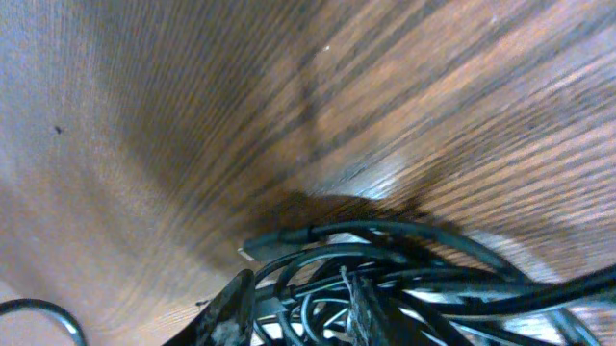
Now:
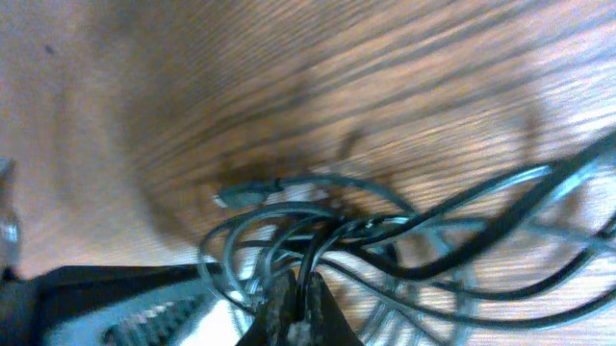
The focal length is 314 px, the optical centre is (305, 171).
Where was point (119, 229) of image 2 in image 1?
[186, 287]
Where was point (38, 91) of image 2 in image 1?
[70, 172]
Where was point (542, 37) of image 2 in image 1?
out of view
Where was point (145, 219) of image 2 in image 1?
[204, 275]
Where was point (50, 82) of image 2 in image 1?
[73, 160]
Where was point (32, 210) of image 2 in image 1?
[113, 278]
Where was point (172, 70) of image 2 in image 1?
[165, 112]
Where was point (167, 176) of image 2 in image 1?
[207, 229]
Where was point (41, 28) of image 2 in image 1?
[44, 109]
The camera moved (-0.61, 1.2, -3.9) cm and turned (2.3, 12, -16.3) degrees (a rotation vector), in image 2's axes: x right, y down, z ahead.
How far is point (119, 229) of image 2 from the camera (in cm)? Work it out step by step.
Match in image 1: (186, 287)
Lens distortion: small
Without the rotation = (186, 287) rotated by (-2.3, -12, 16.3) degrees = (66, 263)
Parallax in x = 66 - 119 = -53 px
Pixels from centre = 66 - 305 = -239 px
Depth = (focal length × move right - pixels from centre × move ahead) / parallax = (314 × (-0.61) - (-239) × (-3.9)) / (-53) = (-191.54 - 932.1) / (-53) = -1123.64 / (-53) = 21.2 cm
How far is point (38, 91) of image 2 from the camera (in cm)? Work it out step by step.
Match in image 1: (70, 172)
Lens distortion: small
Without the rotation = (70, 172) rotated by (-2.3, -12, 16.3) degrees = (-42, 96)
Parallax in x = -42 - 38 = -80 px
Pixels from centre = -42 - 305 = -347 px
Depth = (focal length × move right - pixels from centre × move ahead) / parallax = (314 × (-0.61) - (-347) × (-3.9)) / (-80) = (-191.54 - 1353.3) / (-80) = -1544.84 / (-80) = 19.3 cm
